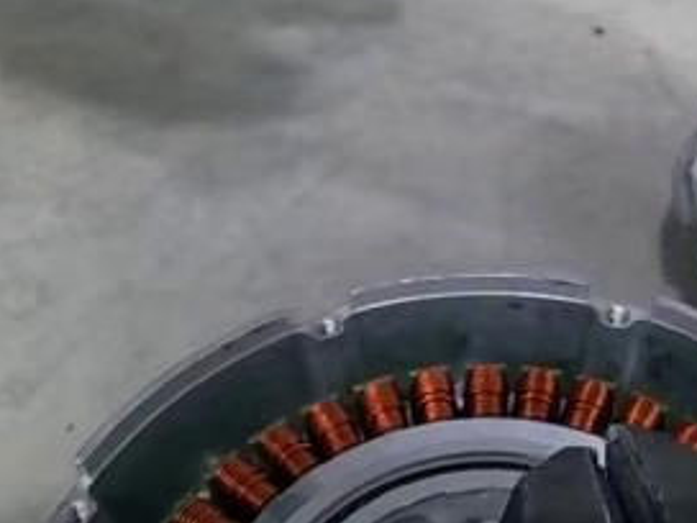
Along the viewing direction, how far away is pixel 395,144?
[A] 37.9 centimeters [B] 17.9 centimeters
B
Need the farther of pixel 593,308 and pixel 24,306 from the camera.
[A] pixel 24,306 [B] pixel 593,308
A
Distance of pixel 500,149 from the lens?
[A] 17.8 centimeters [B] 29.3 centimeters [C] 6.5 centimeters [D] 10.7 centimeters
A
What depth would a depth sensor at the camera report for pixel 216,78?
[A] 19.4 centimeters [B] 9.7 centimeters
A
